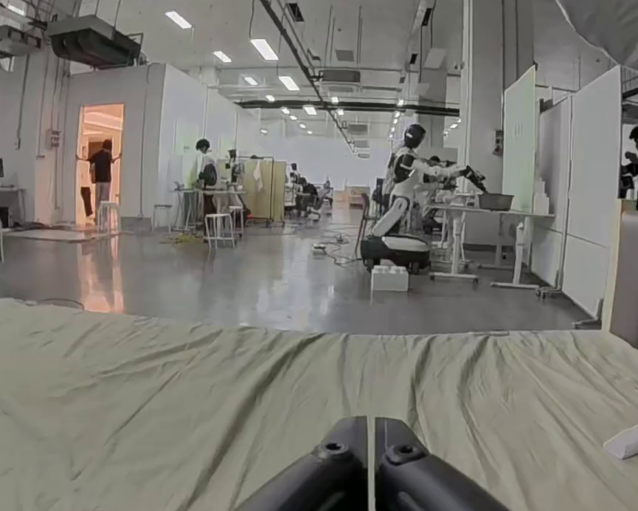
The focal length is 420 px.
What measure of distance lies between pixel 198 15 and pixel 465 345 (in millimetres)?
8018

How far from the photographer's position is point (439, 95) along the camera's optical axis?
22.089ft

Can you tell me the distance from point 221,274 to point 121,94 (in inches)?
187.11

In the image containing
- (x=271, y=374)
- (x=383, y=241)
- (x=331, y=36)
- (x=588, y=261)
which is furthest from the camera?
(x=331, y=36)

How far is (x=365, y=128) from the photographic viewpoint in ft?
22.92

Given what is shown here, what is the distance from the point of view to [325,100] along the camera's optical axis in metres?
7.08

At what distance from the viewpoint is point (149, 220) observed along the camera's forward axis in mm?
6834

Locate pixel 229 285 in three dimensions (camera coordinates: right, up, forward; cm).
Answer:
(-81.5, -27.1, 377.0)

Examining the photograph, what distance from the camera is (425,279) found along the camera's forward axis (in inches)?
156.72

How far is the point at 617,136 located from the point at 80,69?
8.54 meters

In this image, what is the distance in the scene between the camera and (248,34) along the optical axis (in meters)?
6.96

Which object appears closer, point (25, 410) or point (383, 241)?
point (25, 410)

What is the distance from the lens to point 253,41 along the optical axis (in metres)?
6.96

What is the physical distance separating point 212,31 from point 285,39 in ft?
5.19

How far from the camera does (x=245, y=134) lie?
7.33 m

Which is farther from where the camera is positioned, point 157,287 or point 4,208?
point 4,208

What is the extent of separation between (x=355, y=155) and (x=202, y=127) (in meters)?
2.98

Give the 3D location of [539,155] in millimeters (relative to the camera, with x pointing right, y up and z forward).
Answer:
(2233, 1025, 3790)

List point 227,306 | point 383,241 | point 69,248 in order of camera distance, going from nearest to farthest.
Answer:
point 227,306 → point 383,241 → point 69,248

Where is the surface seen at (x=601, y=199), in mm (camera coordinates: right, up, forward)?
(1917, 377, 2402)

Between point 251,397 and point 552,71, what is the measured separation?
7083 millimetres

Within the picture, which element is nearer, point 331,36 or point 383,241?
point 383,241

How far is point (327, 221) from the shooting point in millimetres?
6931
